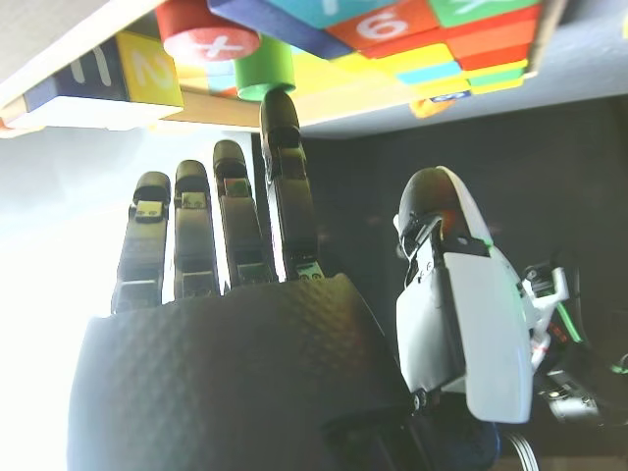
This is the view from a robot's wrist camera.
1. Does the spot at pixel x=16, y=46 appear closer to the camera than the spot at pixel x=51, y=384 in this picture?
yes
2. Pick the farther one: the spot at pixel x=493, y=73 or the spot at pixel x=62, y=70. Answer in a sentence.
Measured from the camera, the farther of the spot at pixel x=493, y=73 and the spot at pixel x=62, y=70 is the spot at pixel x=493, y=73.
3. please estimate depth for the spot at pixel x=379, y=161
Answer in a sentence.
The spot at pixel x=379, y=161 has a depth from the camera of 0.745 m.
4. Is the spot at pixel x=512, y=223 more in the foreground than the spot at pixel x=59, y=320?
no
